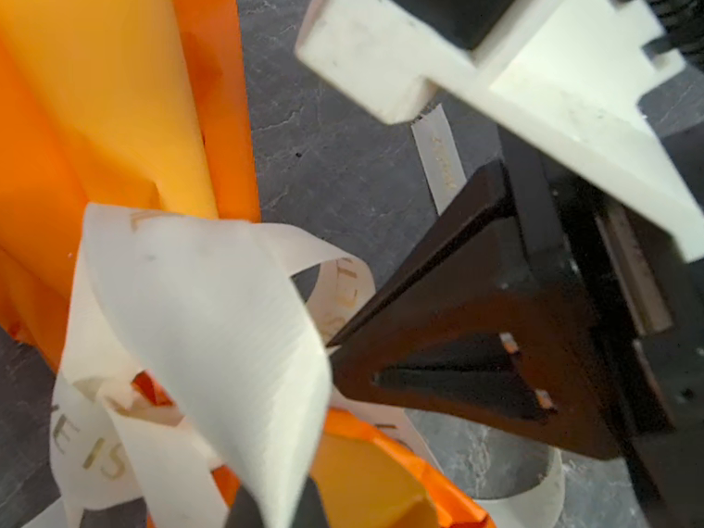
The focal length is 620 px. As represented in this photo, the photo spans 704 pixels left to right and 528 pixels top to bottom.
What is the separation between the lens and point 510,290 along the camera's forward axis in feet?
0.493

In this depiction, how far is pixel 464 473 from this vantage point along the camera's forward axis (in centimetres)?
28.2

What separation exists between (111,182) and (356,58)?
10.8 centimetres

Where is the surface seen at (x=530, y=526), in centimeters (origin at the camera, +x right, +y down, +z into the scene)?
(6.8, 9.5, 28.2)

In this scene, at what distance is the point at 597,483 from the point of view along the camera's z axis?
0.998 feet

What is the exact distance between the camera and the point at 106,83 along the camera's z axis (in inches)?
7.76

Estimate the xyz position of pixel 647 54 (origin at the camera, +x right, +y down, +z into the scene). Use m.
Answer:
(0.061, -0.042, 0.136)

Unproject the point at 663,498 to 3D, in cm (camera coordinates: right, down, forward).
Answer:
(6.2, 4.3, 14.7)

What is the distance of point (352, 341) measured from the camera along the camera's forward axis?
0.639 ft

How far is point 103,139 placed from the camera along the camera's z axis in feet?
0.634

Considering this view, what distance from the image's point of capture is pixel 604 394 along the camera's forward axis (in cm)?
16.5

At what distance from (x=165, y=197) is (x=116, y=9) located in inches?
2.72

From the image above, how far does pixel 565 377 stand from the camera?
16.5cm

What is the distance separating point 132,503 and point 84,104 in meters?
0.131

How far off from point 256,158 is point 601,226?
0.199 metres

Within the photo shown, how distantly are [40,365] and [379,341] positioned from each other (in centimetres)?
13.5

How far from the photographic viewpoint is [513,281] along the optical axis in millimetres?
150
